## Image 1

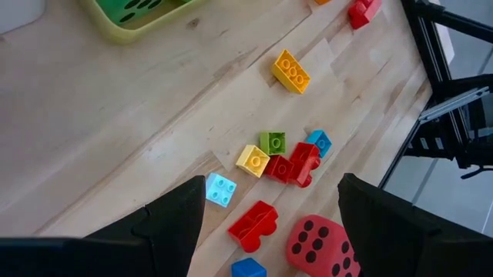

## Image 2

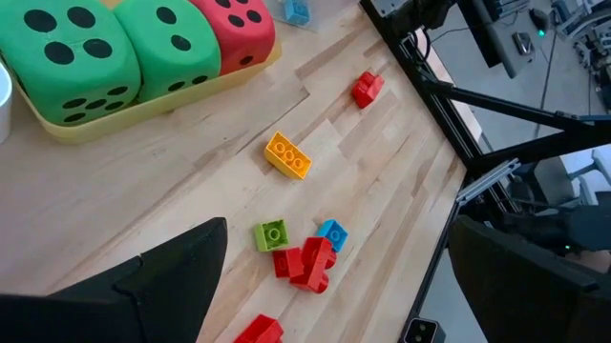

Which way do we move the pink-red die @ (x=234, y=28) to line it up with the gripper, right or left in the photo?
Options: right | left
right
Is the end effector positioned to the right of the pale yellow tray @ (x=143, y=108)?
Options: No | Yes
Yes
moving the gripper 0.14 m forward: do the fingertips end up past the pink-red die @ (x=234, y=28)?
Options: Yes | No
No
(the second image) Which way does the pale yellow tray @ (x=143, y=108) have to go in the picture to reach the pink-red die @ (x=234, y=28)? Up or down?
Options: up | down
up
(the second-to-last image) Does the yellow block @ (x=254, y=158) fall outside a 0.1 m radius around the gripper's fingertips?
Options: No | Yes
Yes
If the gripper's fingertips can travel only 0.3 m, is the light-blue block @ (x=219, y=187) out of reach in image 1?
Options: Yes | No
No
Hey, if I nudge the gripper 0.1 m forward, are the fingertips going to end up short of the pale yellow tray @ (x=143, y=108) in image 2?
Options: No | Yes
Yes
